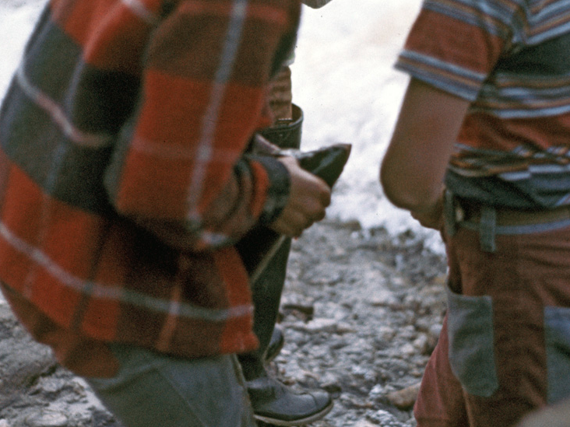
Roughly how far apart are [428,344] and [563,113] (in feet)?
6.25

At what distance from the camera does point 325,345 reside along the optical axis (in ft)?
9.75

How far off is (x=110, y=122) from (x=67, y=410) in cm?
171

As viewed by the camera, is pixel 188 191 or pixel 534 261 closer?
pixel 188 191

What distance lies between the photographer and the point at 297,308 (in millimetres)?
3223

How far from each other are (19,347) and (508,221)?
6.78ft

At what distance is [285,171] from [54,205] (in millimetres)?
334

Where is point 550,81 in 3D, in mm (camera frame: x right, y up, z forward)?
(412, 205, 1159)

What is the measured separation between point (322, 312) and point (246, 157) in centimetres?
215

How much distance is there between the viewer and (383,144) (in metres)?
5.04

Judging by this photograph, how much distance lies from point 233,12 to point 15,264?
502 millimetres

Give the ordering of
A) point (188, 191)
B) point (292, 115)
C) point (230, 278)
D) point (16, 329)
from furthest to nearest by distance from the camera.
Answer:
point (16, 329)
point (292, 115)
point (230, 278)
point (188, 191)

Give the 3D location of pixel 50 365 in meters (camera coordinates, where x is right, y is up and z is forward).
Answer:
(-0.81, -0.53, 2.71)

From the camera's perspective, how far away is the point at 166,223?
3.41ft

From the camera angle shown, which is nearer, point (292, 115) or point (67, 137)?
point (67, 137)

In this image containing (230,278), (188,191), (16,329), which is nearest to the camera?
(188,191)

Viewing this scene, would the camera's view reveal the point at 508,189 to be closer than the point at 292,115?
Yes

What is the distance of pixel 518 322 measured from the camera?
4.17 feet

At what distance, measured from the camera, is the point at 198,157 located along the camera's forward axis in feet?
3.28

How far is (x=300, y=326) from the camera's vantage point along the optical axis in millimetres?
3098

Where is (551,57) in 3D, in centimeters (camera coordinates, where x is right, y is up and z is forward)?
(40, 24, 114)

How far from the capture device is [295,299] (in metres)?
3.31

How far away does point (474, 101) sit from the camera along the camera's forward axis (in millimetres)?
1174
